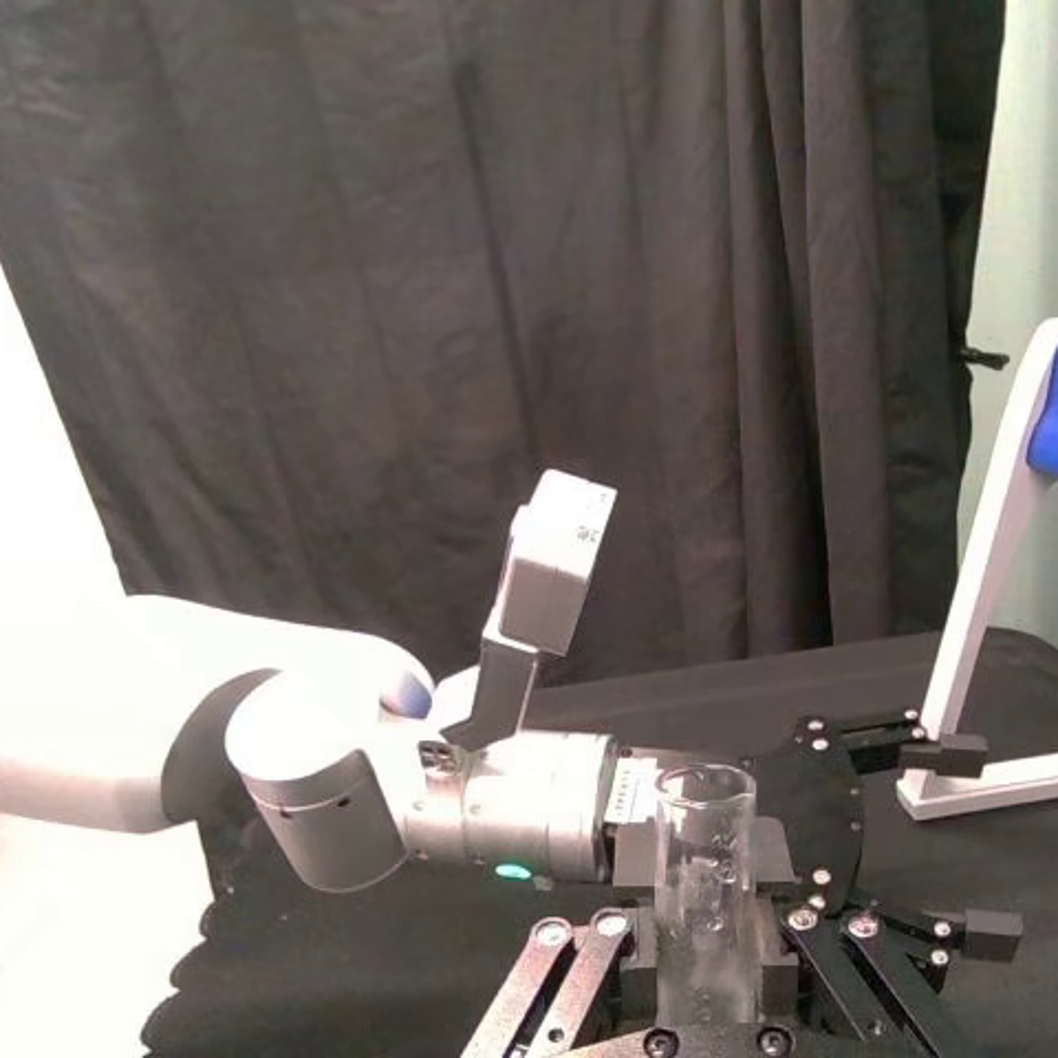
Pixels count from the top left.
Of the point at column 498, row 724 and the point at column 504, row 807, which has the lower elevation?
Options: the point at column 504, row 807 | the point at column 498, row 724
the point at column 504, row 807

